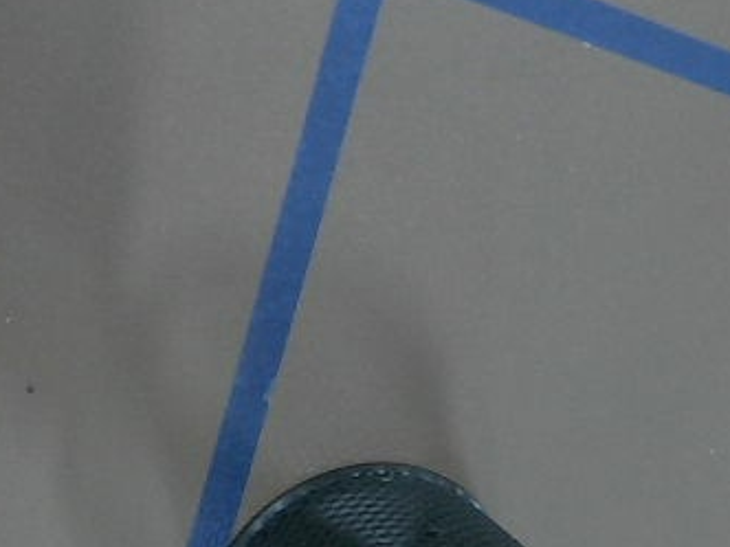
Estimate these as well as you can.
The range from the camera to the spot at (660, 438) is 277 mm.
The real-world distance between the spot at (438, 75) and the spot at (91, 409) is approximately 108 mm.
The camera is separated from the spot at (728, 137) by 268 mm.
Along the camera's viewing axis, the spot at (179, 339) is 225 mm out.
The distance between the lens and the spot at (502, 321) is 253 mm.
